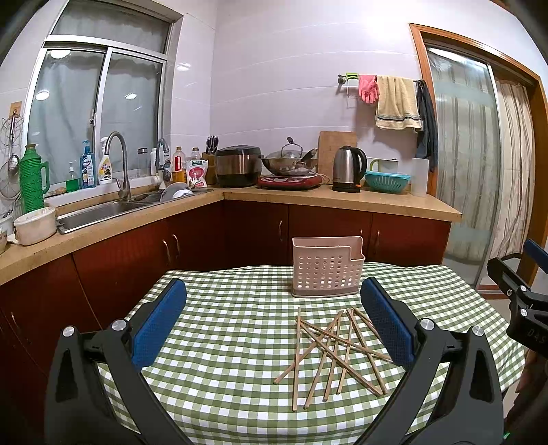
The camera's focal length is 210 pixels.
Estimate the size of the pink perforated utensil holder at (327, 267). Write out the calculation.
Physical span ~ 15.8 cm
Opposite edges: (327, 237), (328, 297)
Span in pixels = sqrt((328 - 327)**2 + (297 - 237)**2) = 60 px
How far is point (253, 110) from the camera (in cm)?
146.7
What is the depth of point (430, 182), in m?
1.06
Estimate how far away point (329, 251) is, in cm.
48.0
